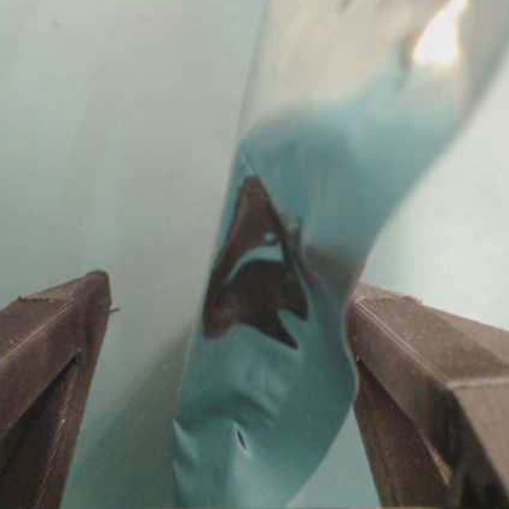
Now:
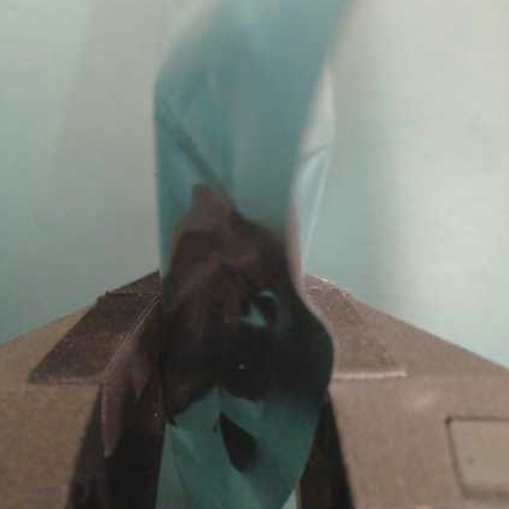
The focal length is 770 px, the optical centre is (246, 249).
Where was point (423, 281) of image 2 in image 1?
hidden
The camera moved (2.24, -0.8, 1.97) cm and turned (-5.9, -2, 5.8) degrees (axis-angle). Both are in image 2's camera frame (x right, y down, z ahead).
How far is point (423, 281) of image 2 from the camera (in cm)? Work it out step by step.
In image 1: hidden, so can't triangulate
Depth ≈ 18.9 cm
